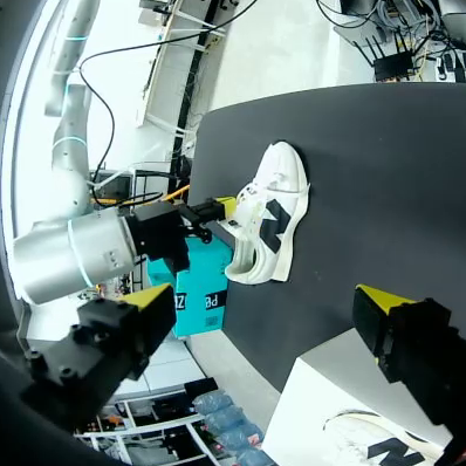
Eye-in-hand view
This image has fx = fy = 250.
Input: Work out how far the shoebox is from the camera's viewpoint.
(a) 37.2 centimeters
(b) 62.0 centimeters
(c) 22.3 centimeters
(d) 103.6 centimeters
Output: c
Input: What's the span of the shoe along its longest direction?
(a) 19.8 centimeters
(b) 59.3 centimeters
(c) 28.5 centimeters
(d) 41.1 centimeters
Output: c
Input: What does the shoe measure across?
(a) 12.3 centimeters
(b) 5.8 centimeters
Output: a
